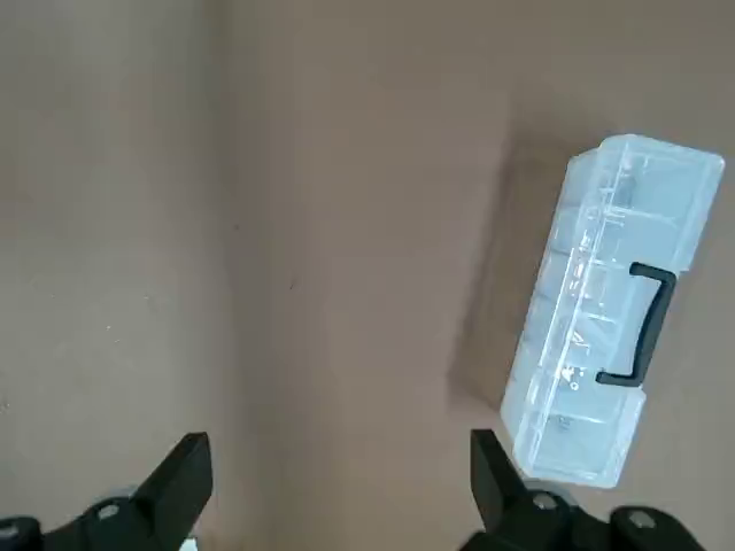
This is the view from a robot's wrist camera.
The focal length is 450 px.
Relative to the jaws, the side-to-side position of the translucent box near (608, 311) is 0.256 meters right.
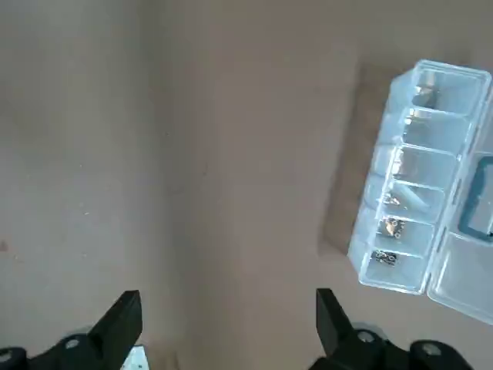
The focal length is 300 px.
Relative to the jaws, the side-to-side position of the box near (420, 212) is 0.280 meters right.
